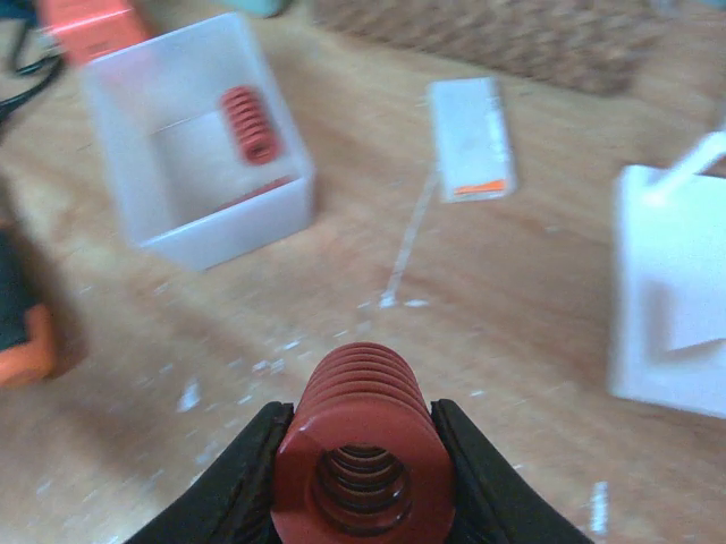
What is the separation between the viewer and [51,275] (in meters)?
0.313

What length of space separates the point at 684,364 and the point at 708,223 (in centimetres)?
9.9

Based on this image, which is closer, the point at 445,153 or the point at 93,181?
the point at 445,153

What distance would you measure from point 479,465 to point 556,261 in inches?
10.52

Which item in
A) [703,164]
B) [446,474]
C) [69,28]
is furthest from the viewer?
[69,28]

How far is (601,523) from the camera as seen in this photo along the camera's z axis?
0.815 ft

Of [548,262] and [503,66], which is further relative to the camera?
[503,66]

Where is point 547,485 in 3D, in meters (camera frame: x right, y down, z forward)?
(0.110, 0.127, 0.256)

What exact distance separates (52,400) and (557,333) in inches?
13.04

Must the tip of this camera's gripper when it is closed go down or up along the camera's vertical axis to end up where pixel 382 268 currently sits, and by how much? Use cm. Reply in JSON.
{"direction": "up", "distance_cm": 3.4}

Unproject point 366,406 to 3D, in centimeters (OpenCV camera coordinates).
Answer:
(0.1, 2.3, 7.4)

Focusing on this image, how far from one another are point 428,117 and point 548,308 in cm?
17.1

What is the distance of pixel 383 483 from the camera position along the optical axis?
0.086 meters

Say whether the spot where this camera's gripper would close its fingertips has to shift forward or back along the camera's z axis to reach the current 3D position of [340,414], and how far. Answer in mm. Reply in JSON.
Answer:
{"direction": "back", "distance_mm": 22}

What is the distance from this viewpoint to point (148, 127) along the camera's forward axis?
33.8cm

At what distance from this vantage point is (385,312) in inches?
11.59

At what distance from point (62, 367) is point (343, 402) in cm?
29.3

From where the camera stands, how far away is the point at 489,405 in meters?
0.272

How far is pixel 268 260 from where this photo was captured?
1.018 ft

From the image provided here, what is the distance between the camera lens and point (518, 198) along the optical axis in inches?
12.53

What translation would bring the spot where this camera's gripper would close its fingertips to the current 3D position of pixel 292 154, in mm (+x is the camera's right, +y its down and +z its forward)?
(-41, -102, 169)

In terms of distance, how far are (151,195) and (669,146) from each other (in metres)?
0.378

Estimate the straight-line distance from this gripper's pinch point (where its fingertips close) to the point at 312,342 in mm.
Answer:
197

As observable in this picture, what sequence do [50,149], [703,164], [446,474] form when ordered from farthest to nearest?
1. [50,149]
2. [703,164]
3. [446,474]

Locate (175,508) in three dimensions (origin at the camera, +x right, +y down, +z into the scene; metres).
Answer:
(-0.023, 0.030, 0.055)

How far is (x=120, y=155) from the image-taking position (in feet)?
0.898

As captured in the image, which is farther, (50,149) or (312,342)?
(50,149)
